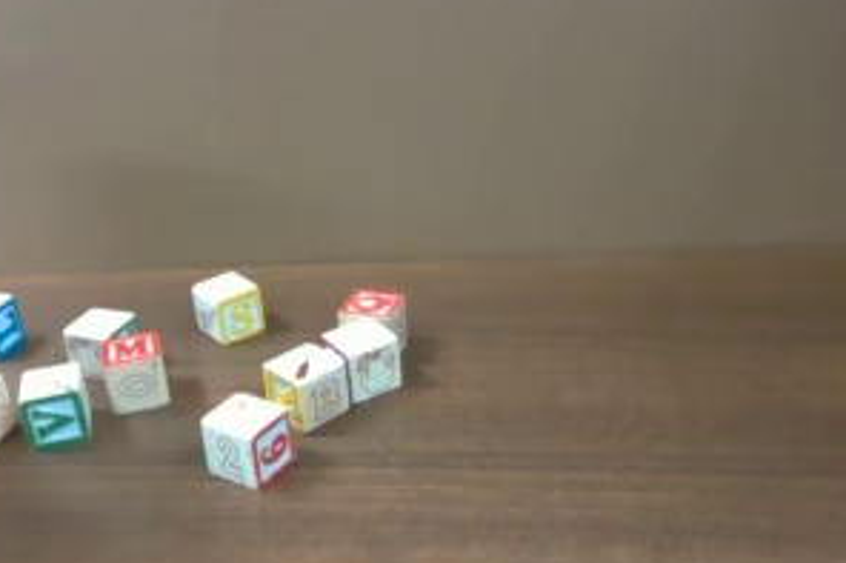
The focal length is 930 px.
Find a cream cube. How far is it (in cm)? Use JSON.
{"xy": [247, 427], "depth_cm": 41.5}
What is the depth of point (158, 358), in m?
0.485
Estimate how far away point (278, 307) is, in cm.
58.9
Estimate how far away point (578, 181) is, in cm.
60.8
